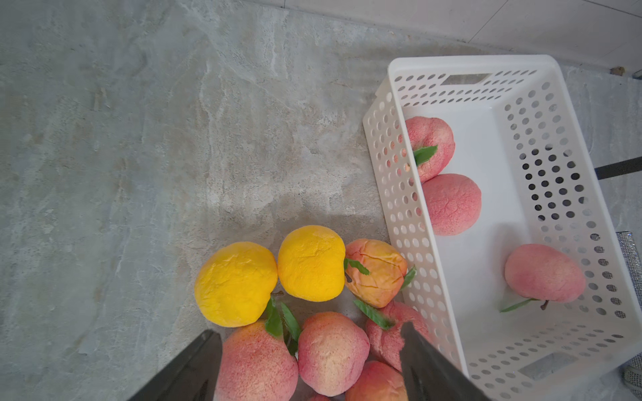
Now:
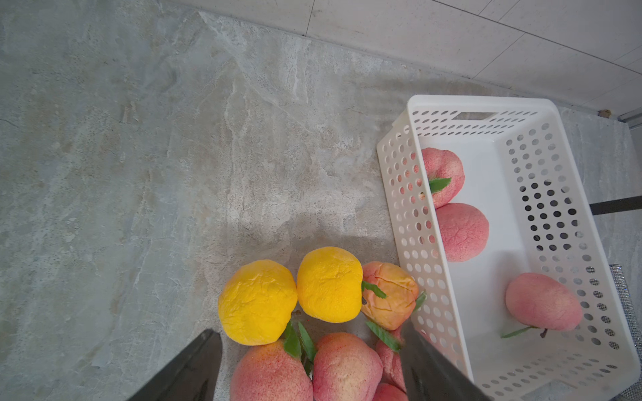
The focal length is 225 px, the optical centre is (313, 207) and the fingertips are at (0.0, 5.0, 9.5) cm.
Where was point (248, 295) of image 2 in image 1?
[222, 276]
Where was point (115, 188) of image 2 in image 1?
[90, 178]
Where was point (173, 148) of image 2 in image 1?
[148, 134]
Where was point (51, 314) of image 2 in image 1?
[35, 305]
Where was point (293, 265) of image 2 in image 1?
[277, 247]
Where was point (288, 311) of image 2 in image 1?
[266, 291]
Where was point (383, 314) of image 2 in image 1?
[370, 292]
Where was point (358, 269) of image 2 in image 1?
[339, 246]
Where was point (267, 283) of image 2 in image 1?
[242, 263]
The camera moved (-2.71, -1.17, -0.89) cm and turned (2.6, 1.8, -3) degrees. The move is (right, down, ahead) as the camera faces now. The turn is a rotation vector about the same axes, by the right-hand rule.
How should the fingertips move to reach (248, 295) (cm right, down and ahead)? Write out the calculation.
Same point in image 1: (222, 276)
Lens distortion: small
Corrected for the turn = (222, 276) rotated by (-2.6, -1.8, 3) degrees = (208, 283)
Parallax in x = 208 - 248 = -40 px
Pixels from centre = 208 - 313 = -105 px
Depth = (focal length × move right - pixels from centre × move ahead) / parallax = (225 × (-2.71) - (-105) × (-0.89)) / (-40) = (-609.75 - 93.45) / (-40) = -703.2 / (-40) = 17.6 cm
Right of the camera ≈ -5.1 cm
Down from the camera ≈ 6.4 cm
From the fingertips = (right, down, depth) - fingertips = (-5.1, 6.4, 17.6) - (0.0, 5.0, 9.5) = (-5.1, 1.4, 8.1) cm
Would closing now pinch that exact spot? no
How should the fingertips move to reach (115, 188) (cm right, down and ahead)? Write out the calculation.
Same point in image 1: (90, 178)
Lens distortion: small
Corrected for the turn = (90, 178) rotated by (-2.6, -1.8, 3) degrees = (79, 175)
Parallax in x = 79 - 115 = -36 px
Pixels from centre = 79 - 313 = -234 px
Depth = (focal length × move right - pixels from centre × move ahead) / parallax = (225 × (-2.71) - (-234) × (-0.89)) / (-36) = (-609.75 - 208.26) / (-36) = -818.01 / (-36) = 22.7 cm
Right of the camera = (x - centre x) × depth / focal length = (115 - 313) × 22.7 / 225 = -20.0 cm
Down from the camera = (y - centre y) × depth / focal length = (188 - 207) × 22.7 / 225 = -1.9 cm
From the fingertips = (right, down, depth) - fingertips = (-20.0, -1.9, 22.7) - (0.0, 5.0, 9.5) = (-20.0, -6.9, 13.2) cm
Would closing now pinch that exact spot? no
